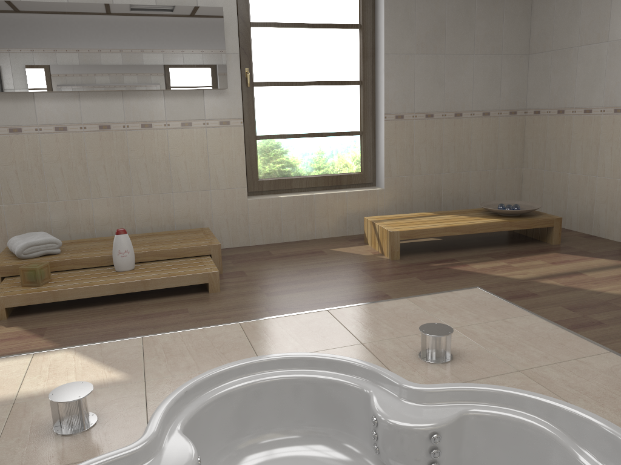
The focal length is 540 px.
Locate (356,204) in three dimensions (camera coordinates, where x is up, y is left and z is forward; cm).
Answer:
(25, -41, 483)

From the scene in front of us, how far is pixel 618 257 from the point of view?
3.90m

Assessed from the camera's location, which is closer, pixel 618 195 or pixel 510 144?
pixel 618 195

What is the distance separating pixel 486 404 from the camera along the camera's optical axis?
2.09 m

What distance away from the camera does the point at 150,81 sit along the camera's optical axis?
4.02m

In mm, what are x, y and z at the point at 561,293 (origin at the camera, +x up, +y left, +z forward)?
(-364, -1485, 3176)

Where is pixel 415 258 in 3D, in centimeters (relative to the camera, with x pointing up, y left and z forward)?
(-20, -78, 403)

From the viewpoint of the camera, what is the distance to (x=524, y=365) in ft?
7.58

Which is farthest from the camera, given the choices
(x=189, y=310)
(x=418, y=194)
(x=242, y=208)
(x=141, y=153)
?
(x=418, y=194)

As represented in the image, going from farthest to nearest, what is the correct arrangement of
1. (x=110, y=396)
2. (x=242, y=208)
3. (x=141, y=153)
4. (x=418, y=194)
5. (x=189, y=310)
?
(x=418, y=194), (x=242, y=208), (x=141, y=153), (x=189, y=310), (x=110, y=396)

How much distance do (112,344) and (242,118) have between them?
90.5 inches

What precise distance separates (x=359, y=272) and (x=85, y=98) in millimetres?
2387

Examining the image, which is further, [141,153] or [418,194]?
[418,194]

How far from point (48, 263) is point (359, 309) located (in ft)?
6.20

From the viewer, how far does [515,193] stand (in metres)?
5.35

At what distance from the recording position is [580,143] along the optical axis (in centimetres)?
462

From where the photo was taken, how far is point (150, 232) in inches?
165

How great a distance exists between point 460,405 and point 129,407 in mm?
1285

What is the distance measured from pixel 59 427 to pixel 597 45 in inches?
181

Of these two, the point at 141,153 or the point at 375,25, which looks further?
the point at 375,25

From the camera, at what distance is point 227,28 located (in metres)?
4.20

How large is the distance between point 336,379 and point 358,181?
2865 millimetres

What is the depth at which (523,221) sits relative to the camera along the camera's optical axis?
421 centimetres
